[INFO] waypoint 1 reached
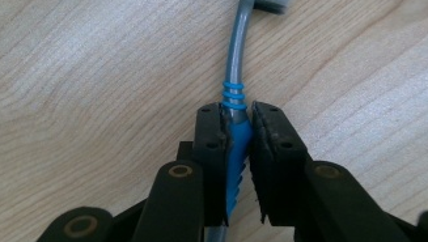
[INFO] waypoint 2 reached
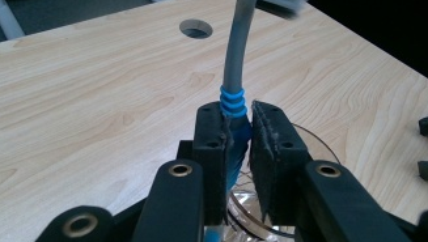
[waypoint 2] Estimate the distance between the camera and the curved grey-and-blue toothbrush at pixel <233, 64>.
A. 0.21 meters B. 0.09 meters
B

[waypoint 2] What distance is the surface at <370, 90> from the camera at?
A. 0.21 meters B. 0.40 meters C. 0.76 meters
B

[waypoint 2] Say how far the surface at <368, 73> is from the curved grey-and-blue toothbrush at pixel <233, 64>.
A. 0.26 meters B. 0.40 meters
B

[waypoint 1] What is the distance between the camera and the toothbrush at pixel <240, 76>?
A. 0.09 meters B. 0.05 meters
A

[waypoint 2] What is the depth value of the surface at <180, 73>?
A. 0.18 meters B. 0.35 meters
B

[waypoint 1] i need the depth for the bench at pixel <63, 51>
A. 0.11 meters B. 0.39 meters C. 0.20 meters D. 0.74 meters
A

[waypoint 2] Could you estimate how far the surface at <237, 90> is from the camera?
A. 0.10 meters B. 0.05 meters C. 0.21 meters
A

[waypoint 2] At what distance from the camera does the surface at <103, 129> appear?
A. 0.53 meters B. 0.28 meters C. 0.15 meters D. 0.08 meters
B

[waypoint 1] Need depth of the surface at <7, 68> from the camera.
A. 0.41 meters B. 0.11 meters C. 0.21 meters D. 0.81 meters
B

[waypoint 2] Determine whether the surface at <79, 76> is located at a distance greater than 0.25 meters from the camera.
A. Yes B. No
A

